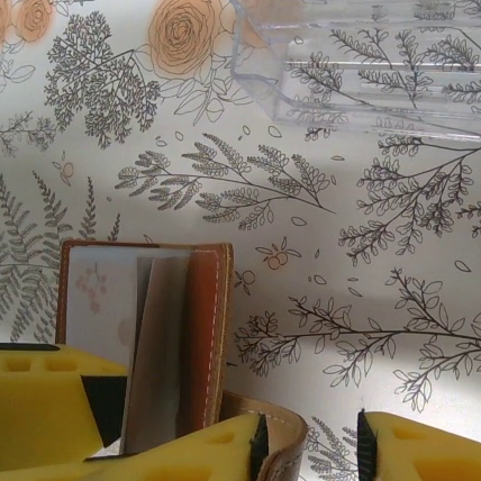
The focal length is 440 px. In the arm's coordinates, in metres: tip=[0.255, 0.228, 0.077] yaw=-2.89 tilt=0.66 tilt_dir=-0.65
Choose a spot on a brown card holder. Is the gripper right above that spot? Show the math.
Brown card holder: pixel (206, 406)
Going straight down, the gripper lands at: (392, 378)
Gap right in the picture: about -0.032 m
Gap up in the picture: about 0.001 m
Picture right, in the arm's axes = (cos(yaw), sin(yaw)) = (cos(-2.89), sin(-2.89)) = (-0.969, -0.249)
Picture up, in the arm's axes = (-sin(yaw), cos(yaw)) = (0.249, -0.969)
Move = gap right * picture right + gap up * picture up = -0.032 * (-0.969, -0.249) + 0.001 * (0.249, -0.969) = (0.031, 0.007) m
Goal = tip + move = (0.255, 0.228) + (0.031, 0.007) = (0.286, 0.235) m
Length of the move = sqrt(0.031^2 + 0.007^2) = 0.032 m
Lined up (within 0.02 m)? 0.032 >= 0.02, so no
